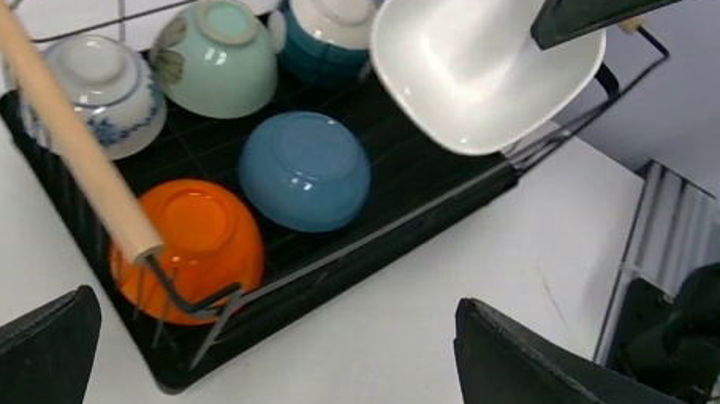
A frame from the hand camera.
Which way must you shift to be aligned with the light wooden handle at [97, 175]: left or right?
Measured against the claw, the light wooden handle at [97, 175] lies left.

Relative to my gripper, is the orange bowl at [212, 251] on the left or the right?
In this image, the orange bowl at [212, 251] sits on the gripper's left.

The squarish white bowl at [454, 53] is to the right of the end effector, true? (yes/no)
Yes

Work out how far the light wooden handle at [97, 175] is from the camera's viewpoint. Roughly is fine.
Along the camera's viewing axis, the light wooden handle at [97, 175] is 300 mm out.

Robot, how far forward along the gripper's axis is the squarish white bowl at [454, 53] from your fingertips? Roughly is fine.
In the gripper's forward direction, the gap from the tips to the squarish white bowl at [454, 53] measures 216 mm.

